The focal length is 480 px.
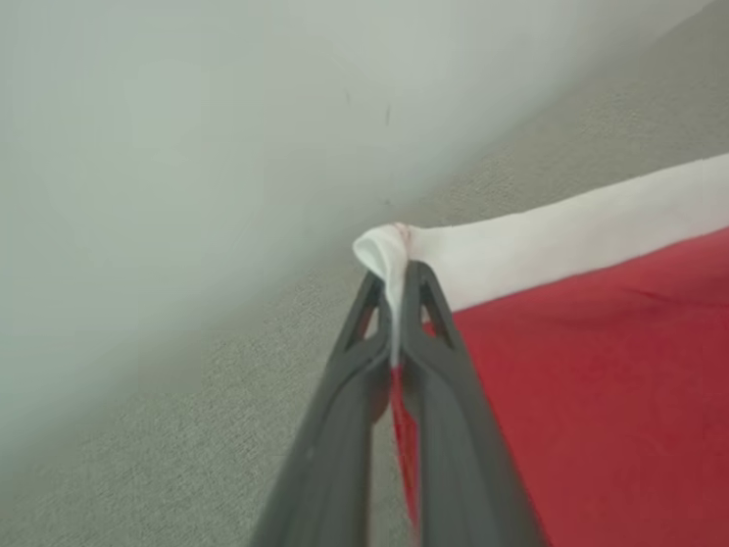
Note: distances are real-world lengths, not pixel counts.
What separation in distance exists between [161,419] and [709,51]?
0.529 metres

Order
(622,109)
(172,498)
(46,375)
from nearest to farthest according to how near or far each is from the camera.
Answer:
(172,498) < (622,109) < (46,375)

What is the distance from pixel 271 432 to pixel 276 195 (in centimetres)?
25.3

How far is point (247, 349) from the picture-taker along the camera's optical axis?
0.983 feet

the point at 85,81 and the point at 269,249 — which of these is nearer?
the point at 85,81

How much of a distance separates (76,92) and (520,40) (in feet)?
1.404

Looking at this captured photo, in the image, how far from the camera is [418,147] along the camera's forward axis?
1.649 ft

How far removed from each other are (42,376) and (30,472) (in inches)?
5.68

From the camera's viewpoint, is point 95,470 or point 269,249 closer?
point 95,470

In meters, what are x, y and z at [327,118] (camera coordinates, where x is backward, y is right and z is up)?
(-0.433, -0.033, 0.142)

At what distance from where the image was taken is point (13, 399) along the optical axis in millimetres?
403

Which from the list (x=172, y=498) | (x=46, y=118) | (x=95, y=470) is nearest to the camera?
(x=172, y=498)

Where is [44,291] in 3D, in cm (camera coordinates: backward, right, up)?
(-37.8, -24.9, -1.4)

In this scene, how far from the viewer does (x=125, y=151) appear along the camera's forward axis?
36.1 cm

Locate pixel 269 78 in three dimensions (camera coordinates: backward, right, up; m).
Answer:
(-0.390, -0.077, 0.160)

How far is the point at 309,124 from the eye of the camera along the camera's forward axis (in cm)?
42.6

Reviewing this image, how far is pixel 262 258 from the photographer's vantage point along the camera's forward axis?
0.466m

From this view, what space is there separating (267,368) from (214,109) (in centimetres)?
21.8

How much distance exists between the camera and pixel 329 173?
0.462 metres

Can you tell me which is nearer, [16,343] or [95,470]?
[95,470]

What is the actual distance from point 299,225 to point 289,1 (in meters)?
0.196

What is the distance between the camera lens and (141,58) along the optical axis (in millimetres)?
337

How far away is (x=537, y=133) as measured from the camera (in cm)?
38.5
